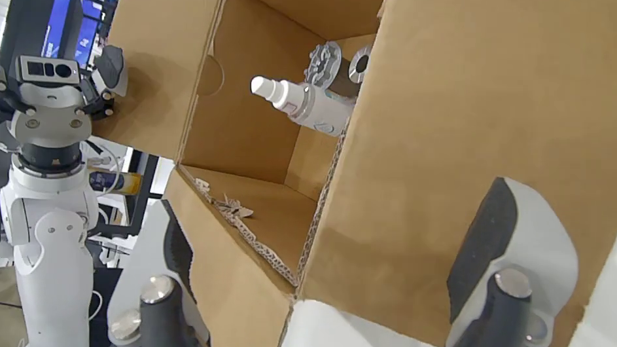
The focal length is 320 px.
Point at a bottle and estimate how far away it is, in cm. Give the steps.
Position in the image: (303, 101)
Endpoints: (293, 122), (306, 83)
Size in the image = √((306 - 293)² + (122 - 83)²) = 41 px
True size ≈ 4.0 cm
Distance = focal length × true size / size in the image = 320 × 4.0 / 41 = 31.2 cm
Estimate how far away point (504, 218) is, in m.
0.087
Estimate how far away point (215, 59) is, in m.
0.394
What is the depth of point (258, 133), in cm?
45.3
